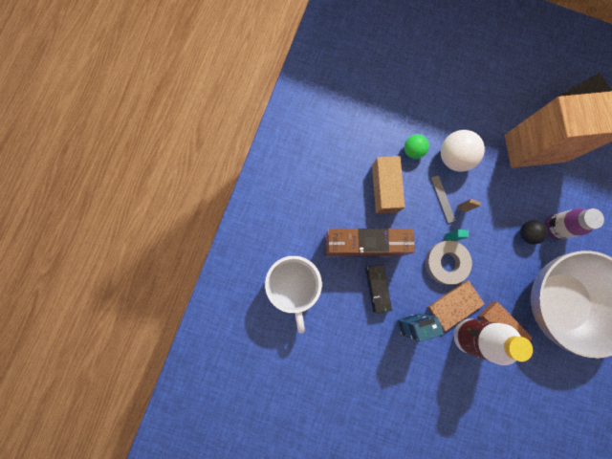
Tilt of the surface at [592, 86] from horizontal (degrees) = 0
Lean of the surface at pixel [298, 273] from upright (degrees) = 90
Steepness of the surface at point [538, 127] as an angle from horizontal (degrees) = 90
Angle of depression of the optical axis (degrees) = 81
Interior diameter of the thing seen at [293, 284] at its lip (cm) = 7
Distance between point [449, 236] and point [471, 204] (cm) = 6
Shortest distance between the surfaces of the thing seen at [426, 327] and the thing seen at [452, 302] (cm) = 2
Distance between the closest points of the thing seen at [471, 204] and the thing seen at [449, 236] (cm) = 4
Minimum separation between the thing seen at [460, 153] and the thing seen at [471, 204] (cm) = 5
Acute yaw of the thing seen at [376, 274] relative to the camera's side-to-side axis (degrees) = 81
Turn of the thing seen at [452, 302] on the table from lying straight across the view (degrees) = 33
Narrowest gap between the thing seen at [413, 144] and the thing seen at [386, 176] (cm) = 2
